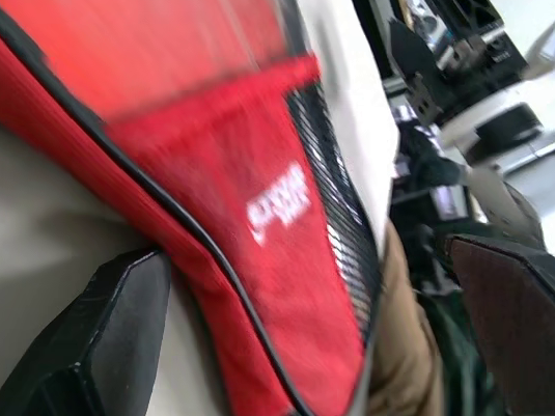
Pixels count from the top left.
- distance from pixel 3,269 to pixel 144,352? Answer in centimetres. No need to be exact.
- about 3 centimetres
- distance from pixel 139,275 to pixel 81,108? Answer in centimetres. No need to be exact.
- about 3 centimetres
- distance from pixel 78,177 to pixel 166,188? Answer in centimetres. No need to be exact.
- about 2 centimetres
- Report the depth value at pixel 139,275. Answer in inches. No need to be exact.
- about 3 inches
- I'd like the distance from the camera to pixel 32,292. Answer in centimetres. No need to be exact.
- about 8 centimetres
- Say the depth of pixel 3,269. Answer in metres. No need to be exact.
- about 0.08 metres
